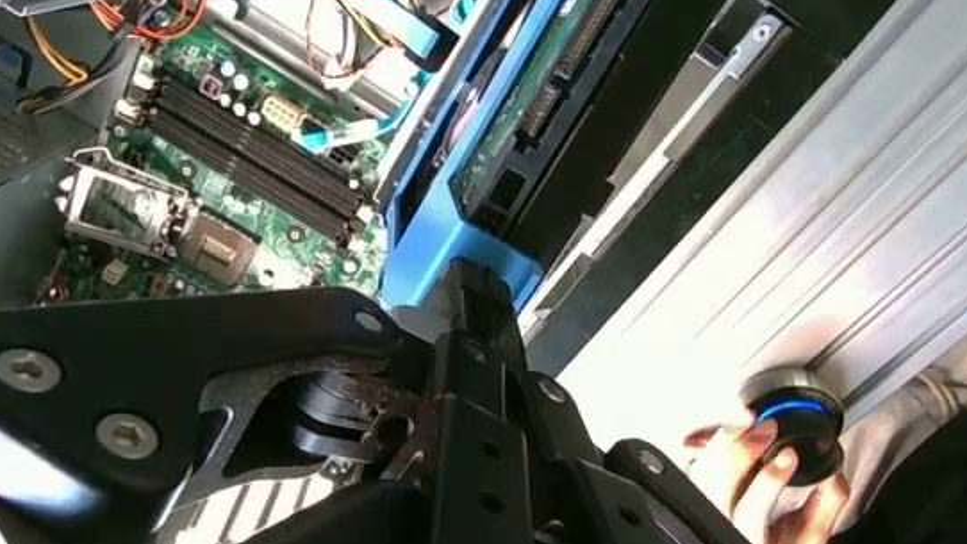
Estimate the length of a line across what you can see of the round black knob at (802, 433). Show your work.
Physical size ≈ 7.6 cm
Edge pixels: (782, 368), (817, 482)
Apparent size = sqrt((817 - 782)^2 + (482 - 368)^2) = 119 px
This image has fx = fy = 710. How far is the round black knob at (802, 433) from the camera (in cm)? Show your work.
Distance from the camera = focal length * physical size / apparent size = 710 * 7.6 / 119 = 45.3 cm
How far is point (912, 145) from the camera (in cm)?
38.9
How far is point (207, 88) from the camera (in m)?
0.393
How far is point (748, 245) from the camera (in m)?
0.431
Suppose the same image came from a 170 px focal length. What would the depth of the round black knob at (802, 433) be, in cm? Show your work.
Distance from the camera = focal length * physical size / apparent size = 170 * 7.6 / 119 = 10.9 cm
